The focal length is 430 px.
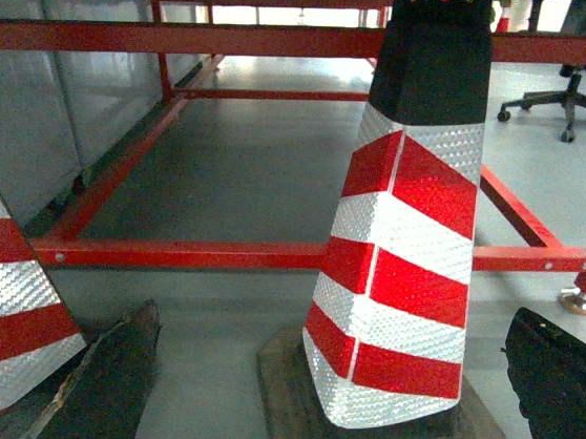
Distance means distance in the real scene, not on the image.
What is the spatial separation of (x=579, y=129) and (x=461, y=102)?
2173 mm

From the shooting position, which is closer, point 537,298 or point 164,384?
point 164,384

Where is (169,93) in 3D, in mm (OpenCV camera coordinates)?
(-593, -604, 2057)

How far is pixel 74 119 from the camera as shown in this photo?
1245mm

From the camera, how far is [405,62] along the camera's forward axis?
0.417 meters

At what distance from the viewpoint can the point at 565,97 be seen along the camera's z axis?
2129mm

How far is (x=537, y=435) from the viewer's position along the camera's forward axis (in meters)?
0.088

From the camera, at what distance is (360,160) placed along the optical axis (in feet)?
1.667

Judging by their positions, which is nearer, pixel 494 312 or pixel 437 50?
pixel 437 50

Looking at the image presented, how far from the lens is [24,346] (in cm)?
55.5

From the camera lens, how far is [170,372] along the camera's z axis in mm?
778

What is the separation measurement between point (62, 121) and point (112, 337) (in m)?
1.296

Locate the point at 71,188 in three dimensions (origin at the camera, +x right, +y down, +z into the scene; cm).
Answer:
(-69.1, -9.7, 133.1)

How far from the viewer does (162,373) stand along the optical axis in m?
0.772

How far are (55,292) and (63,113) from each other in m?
0.786

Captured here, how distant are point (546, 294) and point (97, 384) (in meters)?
1.129

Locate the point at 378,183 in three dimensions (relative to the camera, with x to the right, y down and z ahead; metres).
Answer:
(0.093, -0.039, 0.461)

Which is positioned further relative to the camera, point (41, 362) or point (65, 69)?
point (65, 69)

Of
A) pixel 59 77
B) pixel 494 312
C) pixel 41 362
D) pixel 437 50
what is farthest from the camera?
pixel 59 77

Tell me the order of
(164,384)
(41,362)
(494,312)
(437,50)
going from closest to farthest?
(437,50)
(41,362)
(164,384)
(494,312)

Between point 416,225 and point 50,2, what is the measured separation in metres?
1.129

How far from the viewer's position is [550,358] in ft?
0.279

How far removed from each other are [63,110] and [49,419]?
4.336 feet
